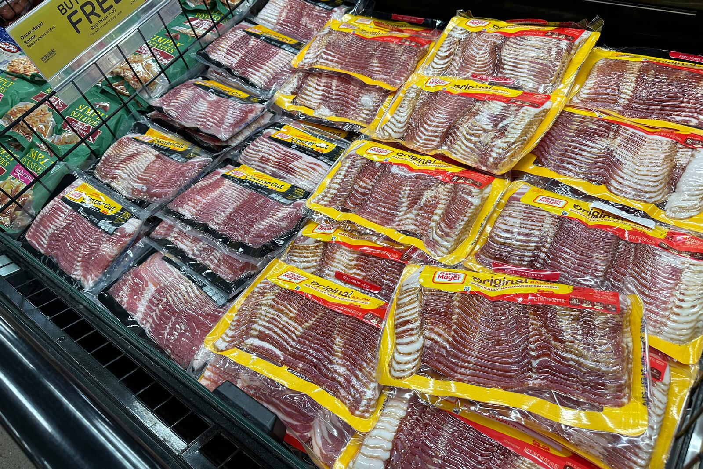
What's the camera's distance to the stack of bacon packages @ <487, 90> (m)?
0.829 m.
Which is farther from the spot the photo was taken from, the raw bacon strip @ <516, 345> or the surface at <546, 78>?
The surface at <546, 78>.
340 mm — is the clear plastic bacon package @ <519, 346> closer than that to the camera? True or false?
False.
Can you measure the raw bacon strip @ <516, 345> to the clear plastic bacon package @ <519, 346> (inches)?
0.1 in.
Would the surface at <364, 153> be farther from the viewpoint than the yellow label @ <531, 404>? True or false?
True.
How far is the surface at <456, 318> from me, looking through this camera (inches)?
24.3 in.
